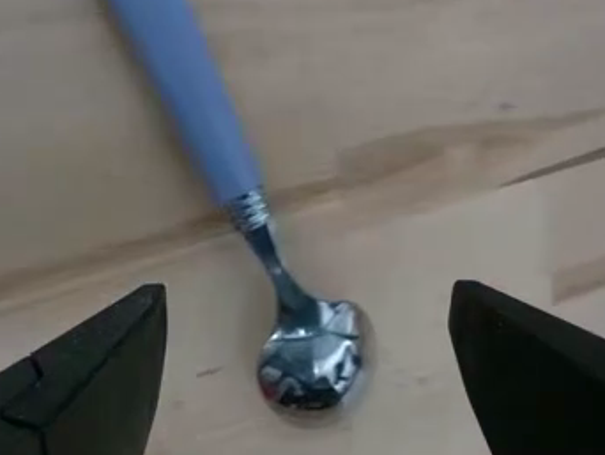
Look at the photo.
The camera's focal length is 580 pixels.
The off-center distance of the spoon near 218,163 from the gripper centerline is 20 millimeters left.
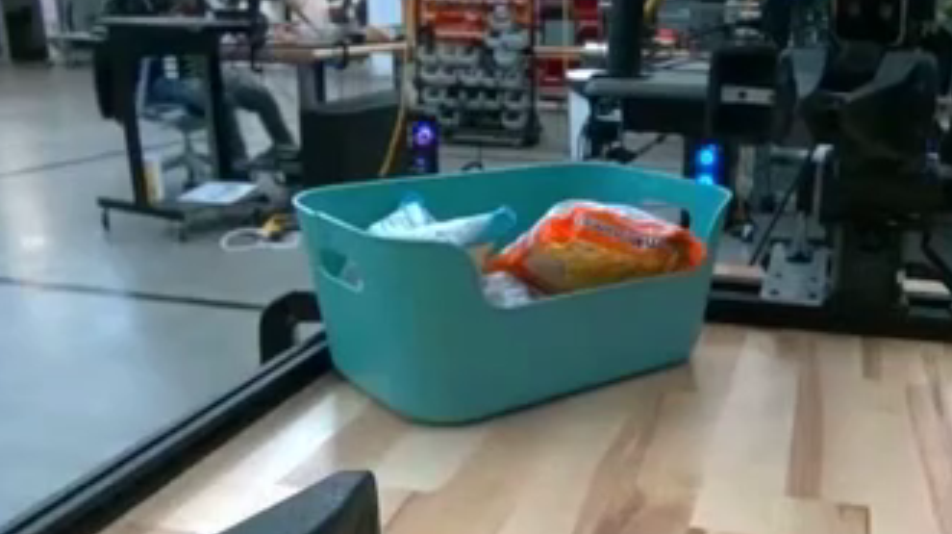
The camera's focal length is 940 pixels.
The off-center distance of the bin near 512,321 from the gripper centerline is 66 millimeters left.
